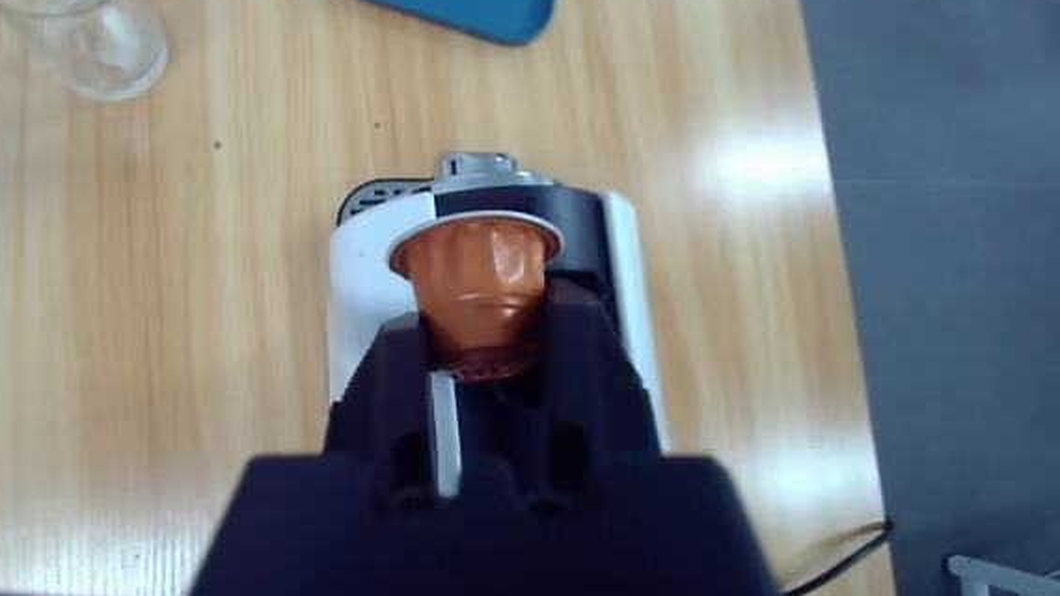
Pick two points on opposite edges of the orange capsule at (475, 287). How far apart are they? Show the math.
Actual size ~ 3.2 cm
Edge pixels: (475, 216), (475, 380)
Size in the image = 380 - 216 = 164 px
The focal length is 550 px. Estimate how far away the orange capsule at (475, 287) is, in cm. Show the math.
Distance = focal length * actual size / size in the image = 550 * 3.2 / 164 = 10.7 cm
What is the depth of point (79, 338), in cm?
30.6
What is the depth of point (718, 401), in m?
0.411
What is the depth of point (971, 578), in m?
1.321
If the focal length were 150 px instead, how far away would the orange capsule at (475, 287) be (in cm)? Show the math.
Distance = focal length * actual size / size in the image = 150 * 3.2 / 164 = 2.9 cm
